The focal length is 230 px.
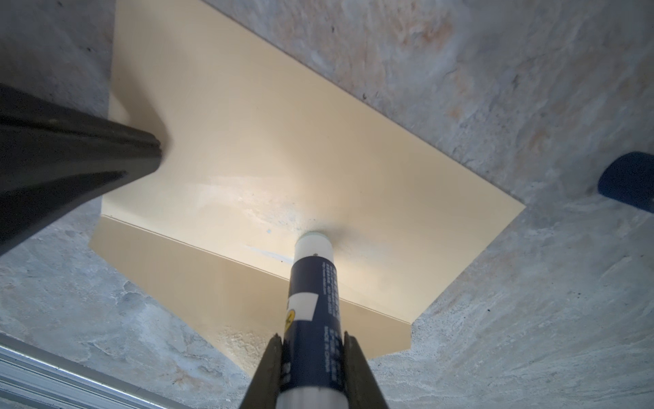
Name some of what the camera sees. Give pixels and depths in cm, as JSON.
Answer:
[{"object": "navy-and-white glue stick", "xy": [313, 294], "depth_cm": 10.2}]

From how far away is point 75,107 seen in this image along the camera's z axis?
0.103m

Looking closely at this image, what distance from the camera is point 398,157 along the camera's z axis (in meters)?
0.122

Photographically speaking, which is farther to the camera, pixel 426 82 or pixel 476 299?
pixel 476 299

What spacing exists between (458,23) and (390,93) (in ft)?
0.115

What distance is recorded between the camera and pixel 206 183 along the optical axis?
0.123 m

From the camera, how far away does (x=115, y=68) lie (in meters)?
0.097

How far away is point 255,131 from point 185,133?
0.033 meters

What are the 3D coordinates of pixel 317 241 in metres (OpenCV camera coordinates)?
(0.001, 0.011, 0.132)

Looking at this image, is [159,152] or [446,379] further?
[446,379]

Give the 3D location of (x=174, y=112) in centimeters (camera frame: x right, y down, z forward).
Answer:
(-6.5, -4.7, 10.6)

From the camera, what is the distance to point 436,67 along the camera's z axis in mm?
104

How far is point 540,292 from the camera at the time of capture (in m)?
0.177

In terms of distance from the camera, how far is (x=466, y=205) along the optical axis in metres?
0.138

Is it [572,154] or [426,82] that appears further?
[572,154]

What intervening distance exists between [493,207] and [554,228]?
1.97 inches

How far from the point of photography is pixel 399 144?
4.68 inches

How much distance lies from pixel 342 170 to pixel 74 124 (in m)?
0.108
